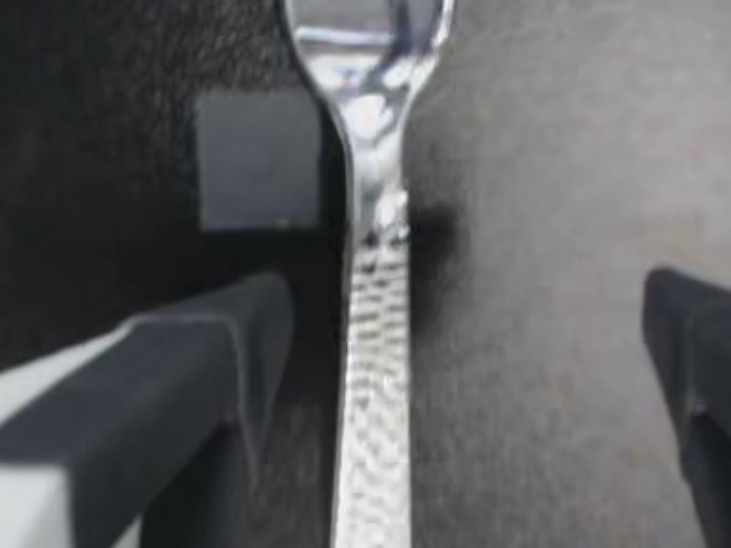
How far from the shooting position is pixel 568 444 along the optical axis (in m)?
0.197

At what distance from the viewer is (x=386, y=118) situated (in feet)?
0.584

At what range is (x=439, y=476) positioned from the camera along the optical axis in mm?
194

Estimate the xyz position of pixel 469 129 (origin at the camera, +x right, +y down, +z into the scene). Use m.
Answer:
(0.016, -0.022, 0.184)

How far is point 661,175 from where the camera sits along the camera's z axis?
0.624 feet

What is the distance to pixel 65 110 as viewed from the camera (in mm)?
174

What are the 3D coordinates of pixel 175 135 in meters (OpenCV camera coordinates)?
(-0.027, -0.020, 0.177)

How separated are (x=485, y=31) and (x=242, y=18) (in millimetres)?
36

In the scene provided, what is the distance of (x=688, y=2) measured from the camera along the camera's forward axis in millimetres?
185

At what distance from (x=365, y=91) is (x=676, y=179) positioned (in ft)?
0.173

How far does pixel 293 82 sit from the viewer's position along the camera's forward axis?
17.8 centimetres

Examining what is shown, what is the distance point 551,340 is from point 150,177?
6.7 centimetres

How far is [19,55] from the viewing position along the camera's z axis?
17.2cm
